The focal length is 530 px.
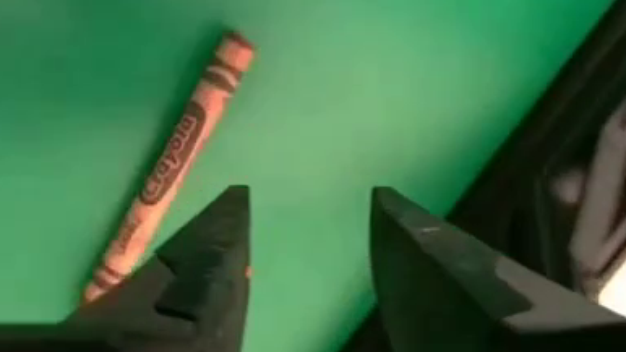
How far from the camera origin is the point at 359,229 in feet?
0.578

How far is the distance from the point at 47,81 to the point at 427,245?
0.094 m

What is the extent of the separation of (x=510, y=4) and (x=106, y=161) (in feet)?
0.418

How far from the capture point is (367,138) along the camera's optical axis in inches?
6.38

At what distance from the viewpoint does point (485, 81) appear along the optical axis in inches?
6.73

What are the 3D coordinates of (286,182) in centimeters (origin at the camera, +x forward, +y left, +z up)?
(15.7, 0.8, -0.2)

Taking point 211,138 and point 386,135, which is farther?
point 386,135

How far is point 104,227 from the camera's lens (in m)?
0.140

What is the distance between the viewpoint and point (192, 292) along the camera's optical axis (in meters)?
0.064

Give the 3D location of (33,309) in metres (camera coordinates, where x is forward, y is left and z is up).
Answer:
(0.142, 0.077, -0.037)

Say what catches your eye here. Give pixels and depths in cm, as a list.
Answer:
- brownish-orange crayon (167,163): 13.3 cm

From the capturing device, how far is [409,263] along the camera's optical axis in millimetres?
87

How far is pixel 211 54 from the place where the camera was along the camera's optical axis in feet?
0.432

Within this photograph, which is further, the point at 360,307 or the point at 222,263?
the point at 360,307

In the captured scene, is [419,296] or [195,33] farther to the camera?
[195,33]

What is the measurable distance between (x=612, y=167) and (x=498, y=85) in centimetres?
4.5

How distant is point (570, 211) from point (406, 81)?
0.068m

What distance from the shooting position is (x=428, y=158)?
175mm
